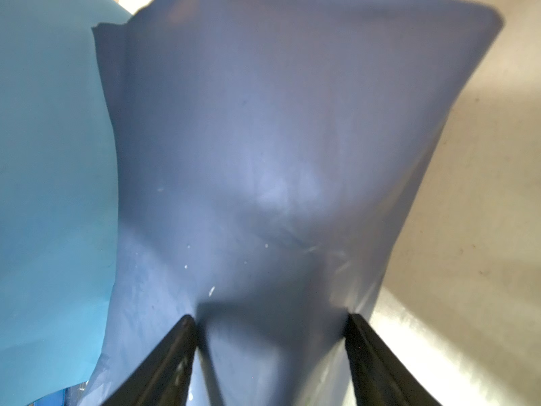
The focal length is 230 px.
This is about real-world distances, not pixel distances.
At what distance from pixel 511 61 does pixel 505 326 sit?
9.3cm

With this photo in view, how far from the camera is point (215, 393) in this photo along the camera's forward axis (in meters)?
0.096

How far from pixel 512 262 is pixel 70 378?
0.890 feet

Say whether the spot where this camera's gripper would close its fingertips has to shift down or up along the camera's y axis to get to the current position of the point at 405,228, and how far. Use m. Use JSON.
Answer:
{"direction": "up", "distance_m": 0.037}

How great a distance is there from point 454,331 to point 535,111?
8.4cm

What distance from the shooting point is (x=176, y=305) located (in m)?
0.113

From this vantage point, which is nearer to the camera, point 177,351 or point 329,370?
point 177,351

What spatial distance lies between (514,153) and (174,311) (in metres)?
0.157

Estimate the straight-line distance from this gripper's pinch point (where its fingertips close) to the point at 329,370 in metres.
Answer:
0.033

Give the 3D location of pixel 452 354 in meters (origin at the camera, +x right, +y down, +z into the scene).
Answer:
(0.076, 0.059, 0.095)

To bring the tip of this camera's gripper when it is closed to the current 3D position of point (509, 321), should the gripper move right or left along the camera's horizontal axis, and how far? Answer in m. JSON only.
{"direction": "right", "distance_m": 0.089}

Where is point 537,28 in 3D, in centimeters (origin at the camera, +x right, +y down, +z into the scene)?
(9.5, -5.8, 7.8)

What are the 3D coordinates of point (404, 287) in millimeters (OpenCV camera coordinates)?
(63, 37, 107)

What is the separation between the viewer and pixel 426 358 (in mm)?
101

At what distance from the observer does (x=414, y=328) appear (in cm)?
10.5

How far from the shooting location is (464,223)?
3.66 inches

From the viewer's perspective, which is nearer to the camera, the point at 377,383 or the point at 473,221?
the point at 377,383

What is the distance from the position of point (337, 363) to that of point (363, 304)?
0.029 m

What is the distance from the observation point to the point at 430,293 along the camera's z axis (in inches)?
3.96

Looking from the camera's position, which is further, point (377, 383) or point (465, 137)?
point (465, 137)

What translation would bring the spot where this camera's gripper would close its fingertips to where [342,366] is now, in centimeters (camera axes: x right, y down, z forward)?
(3.2, 2.0, 0.7)

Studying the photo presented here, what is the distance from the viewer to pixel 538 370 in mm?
80

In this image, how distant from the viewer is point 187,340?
0.269 ft

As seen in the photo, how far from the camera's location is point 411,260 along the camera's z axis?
10.6cm

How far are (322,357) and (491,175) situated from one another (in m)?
0.095
